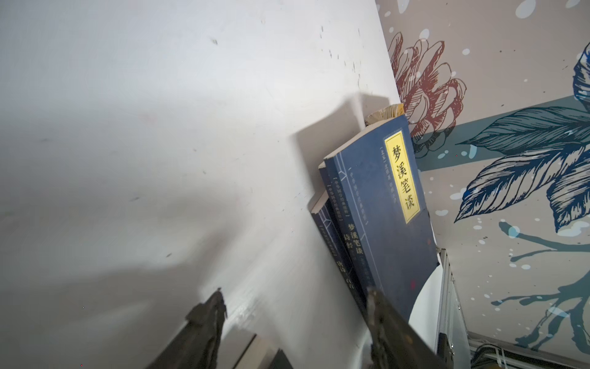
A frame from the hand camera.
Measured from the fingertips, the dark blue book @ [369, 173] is 129 millimeters away.
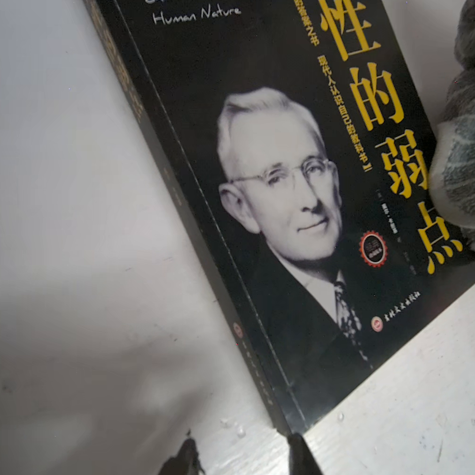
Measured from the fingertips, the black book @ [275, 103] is 132 millimeters away.
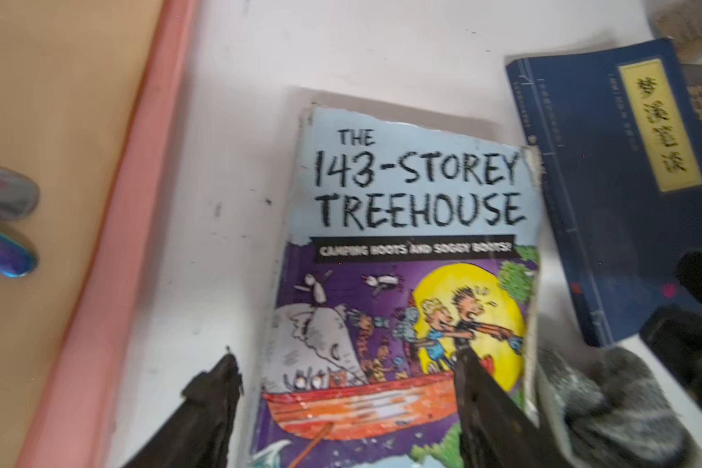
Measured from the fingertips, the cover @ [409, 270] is 65 millimeters away.
